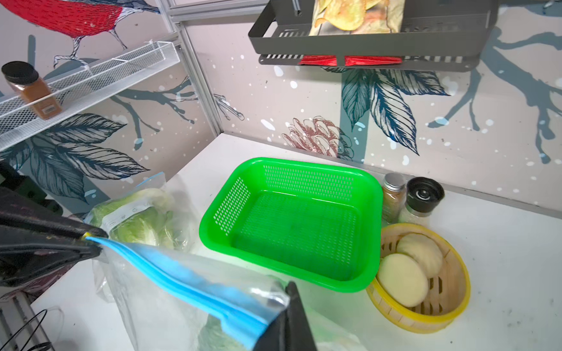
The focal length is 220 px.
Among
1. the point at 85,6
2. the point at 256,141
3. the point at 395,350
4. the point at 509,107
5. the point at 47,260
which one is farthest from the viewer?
the point at 256,141

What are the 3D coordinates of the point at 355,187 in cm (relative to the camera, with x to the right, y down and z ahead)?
(18.3, 2.7, 53.1)

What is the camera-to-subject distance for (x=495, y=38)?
0.392 meters

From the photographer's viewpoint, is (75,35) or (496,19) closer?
(496,19)

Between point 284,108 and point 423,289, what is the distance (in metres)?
0.591

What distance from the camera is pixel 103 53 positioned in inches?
23.06

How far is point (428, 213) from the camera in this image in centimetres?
42.0

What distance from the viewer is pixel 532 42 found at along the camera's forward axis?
37.3 centimetres

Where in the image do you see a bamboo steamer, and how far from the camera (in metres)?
(416, 325), 0.357 metres

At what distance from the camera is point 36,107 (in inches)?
17.32

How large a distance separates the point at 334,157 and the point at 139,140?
66.1 centimetres

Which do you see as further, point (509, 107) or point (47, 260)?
point (509, 107)

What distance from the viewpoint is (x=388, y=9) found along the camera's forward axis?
32.5cm

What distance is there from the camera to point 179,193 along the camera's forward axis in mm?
721

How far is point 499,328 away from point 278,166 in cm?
50.7

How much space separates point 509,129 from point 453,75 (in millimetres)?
166

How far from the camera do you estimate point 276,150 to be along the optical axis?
0.783 m

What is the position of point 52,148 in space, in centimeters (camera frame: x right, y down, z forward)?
(-58.6, -6.5, 55.5)
